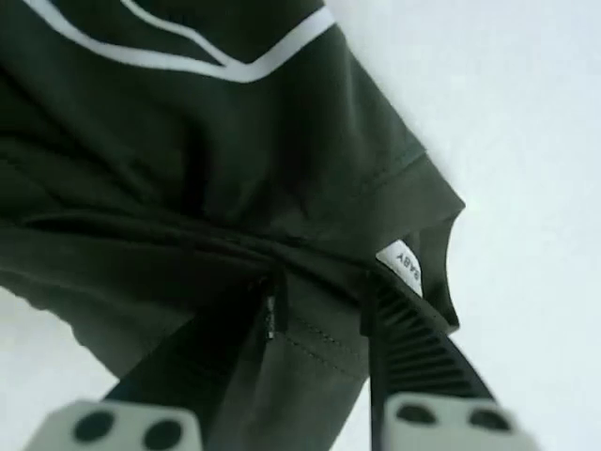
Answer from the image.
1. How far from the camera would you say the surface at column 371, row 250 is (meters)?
0.137 m
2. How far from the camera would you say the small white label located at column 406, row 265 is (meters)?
0.144 m
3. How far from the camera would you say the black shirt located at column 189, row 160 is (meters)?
0.121 m
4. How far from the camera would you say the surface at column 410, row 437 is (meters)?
0.071 m
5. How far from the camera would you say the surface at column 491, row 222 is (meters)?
0.154 m
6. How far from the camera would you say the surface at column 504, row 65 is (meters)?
0.138 m
